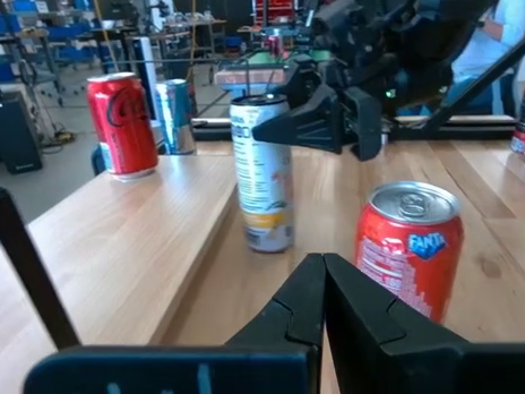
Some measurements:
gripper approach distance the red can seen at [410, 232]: 9.2 centimetres
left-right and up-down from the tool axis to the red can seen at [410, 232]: Right: 5.6 centimetres, then down: 2.8 centimetres
